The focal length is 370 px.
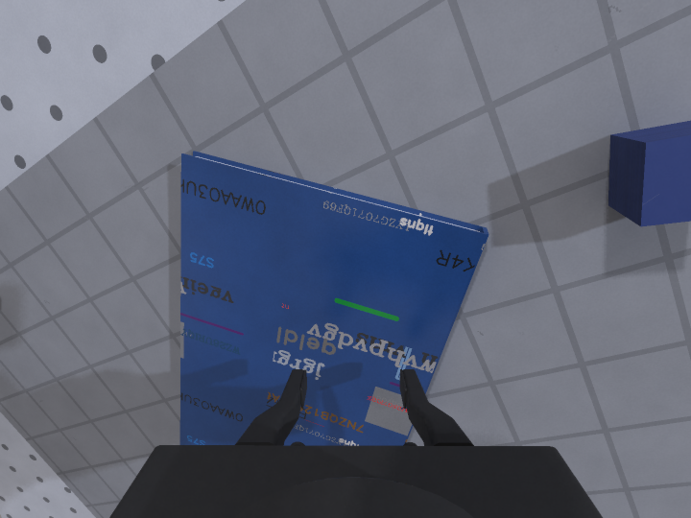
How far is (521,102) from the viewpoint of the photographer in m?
0.137

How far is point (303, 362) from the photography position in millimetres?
197

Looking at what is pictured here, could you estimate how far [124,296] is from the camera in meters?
0.224

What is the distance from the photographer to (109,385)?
26.1cm

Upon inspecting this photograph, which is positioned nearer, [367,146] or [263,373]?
[367,146]

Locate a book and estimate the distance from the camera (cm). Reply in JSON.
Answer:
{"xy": [309, 303], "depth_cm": 18.2}

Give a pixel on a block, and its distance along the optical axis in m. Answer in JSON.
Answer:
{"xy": [652, 175], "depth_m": 0.114}

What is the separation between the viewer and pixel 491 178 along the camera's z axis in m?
0.150

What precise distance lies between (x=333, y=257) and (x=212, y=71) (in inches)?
3.75

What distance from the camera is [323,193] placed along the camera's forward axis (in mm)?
158

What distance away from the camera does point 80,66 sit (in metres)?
0.175

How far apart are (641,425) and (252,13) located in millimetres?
251

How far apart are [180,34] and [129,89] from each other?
0.126ft

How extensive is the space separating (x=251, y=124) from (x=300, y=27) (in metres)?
0.043

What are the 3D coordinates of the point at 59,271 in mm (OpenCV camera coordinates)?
(-175, 8, 229)

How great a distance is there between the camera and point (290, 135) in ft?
0.532

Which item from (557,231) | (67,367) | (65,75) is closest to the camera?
(557,231)

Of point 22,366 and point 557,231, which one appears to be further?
point 22,366

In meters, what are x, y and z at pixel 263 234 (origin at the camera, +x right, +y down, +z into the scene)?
(-0.038, -0.011, 0.173)
